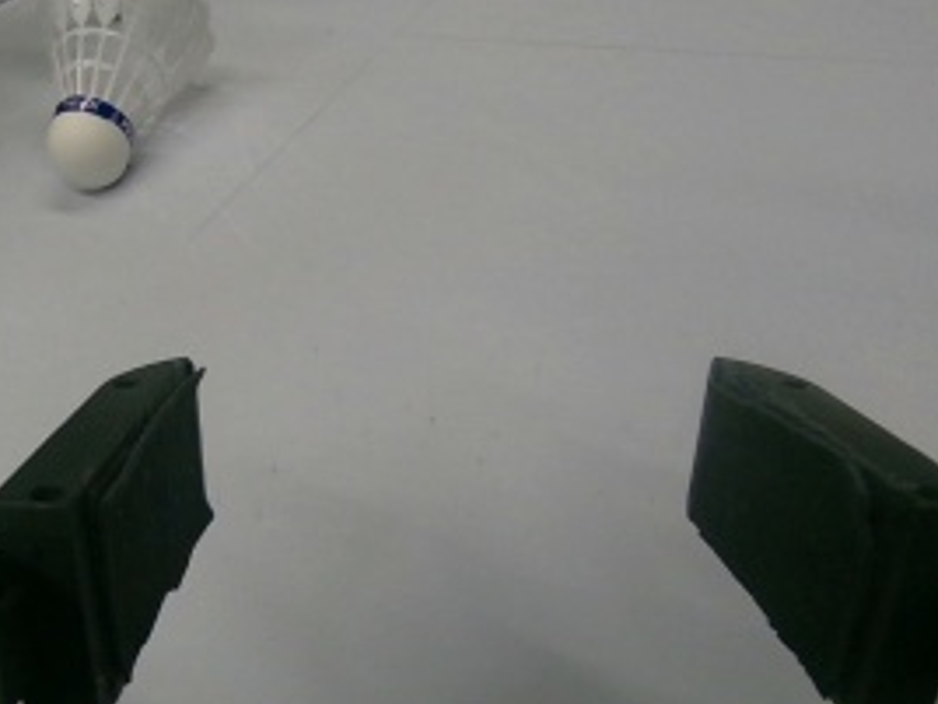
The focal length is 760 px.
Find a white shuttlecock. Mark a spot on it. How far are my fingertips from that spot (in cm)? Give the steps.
Where the fingertips would meet: pixel (447, 432), depth ≈ 11.2 cm
White shuttlecock: pixel (134, 40), depth ≈ 25.1 cm
Ahead = object depth - fingertip depth = 25.1 - 11.2 = 13.9 cm
Right of the fingertips ≈ -9.2 cm
Down from the fingertips ≈ -12.2 cm
Total distance = √(ahead² + right² + down²) = √(13.9² + (-9.2)² + (-12.2)²) = 20.7 cm
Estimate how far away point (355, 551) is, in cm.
14.6
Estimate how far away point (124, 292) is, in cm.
21.3
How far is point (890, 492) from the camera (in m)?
0.067
